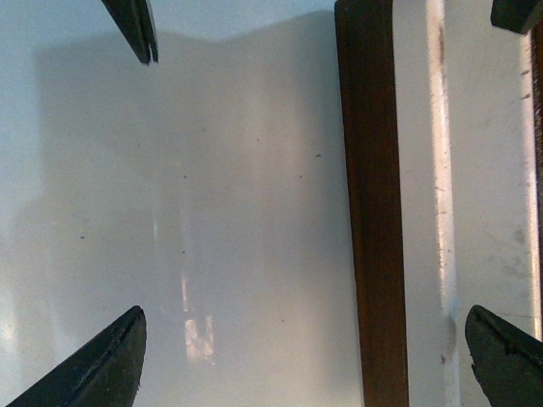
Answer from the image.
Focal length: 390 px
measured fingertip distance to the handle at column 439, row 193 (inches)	2.1
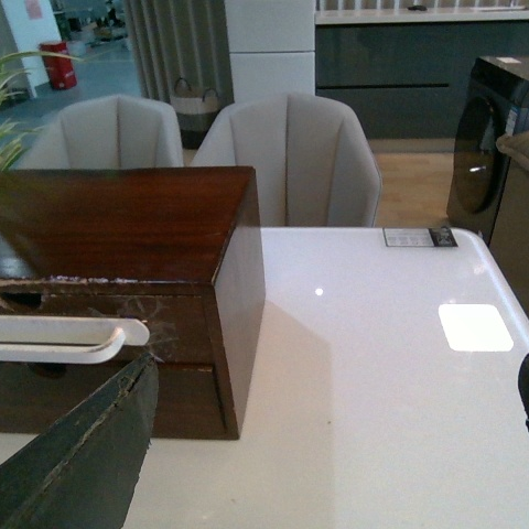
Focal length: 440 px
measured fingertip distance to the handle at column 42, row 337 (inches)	14.0
